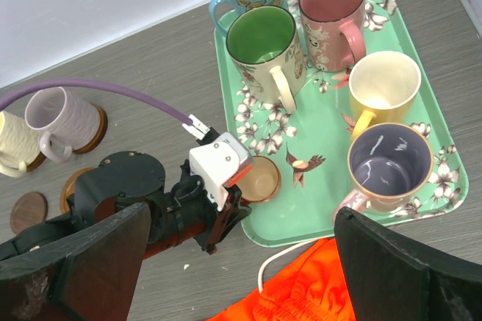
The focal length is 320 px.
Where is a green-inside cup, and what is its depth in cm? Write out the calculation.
Position in the image: (262, 31)
Endpoints: (227, 51), (293, 18)
Size in pixels = sqrt((293 - 227)**2 + (51 - 18)**2) = 74 px
Physical size ~ 10.2 cm
Distance = focal length * physical size / size in pixels = 320 * 10.2 / 74 = 44.1 cm
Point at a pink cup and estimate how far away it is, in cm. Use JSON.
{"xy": [331, 13], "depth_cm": 41.6}
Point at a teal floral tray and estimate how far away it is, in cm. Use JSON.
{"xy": [303, 136], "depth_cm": 49.9}
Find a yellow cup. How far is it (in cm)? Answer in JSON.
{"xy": [386, 75], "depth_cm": 41.4}
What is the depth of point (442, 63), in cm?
47.0
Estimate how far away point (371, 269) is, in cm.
10.8
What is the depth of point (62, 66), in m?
0.732
